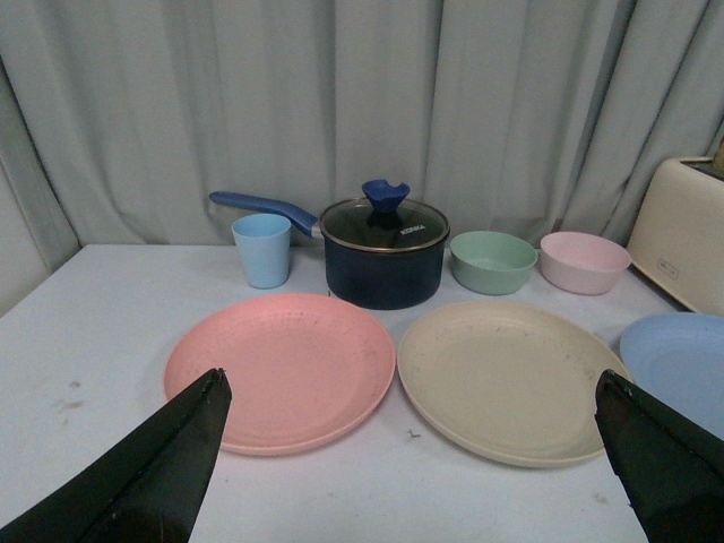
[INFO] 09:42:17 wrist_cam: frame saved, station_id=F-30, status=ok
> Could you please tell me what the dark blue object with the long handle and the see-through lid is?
It is a cooking pot with a glass lid.
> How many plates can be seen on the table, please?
Three plates
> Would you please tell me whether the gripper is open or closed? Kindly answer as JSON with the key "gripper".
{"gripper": "open"}
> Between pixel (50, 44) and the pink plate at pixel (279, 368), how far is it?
~469 mm
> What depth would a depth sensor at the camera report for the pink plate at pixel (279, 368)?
~476 mm
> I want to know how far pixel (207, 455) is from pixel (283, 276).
~534 mm
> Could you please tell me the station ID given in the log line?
F-30
